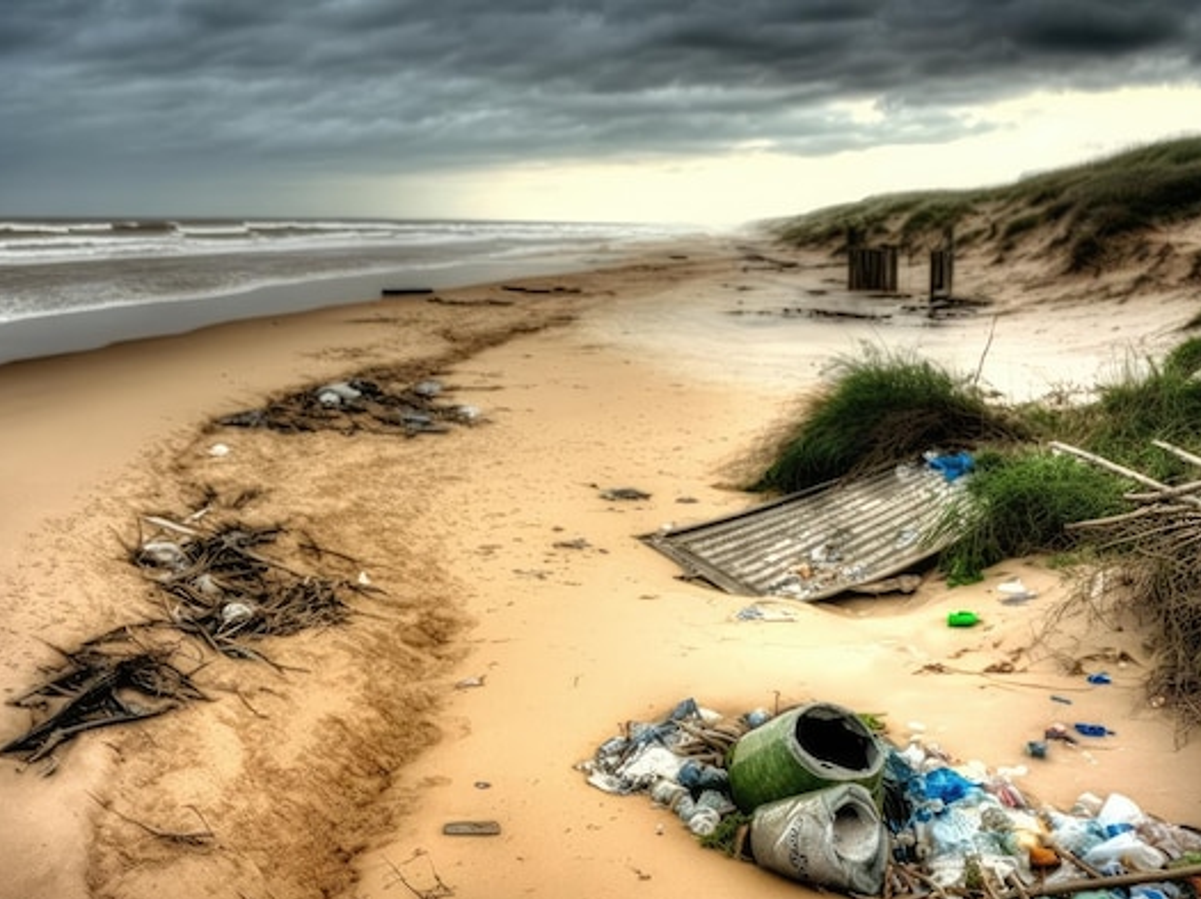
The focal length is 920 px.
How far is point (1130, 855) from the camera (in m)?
3.297
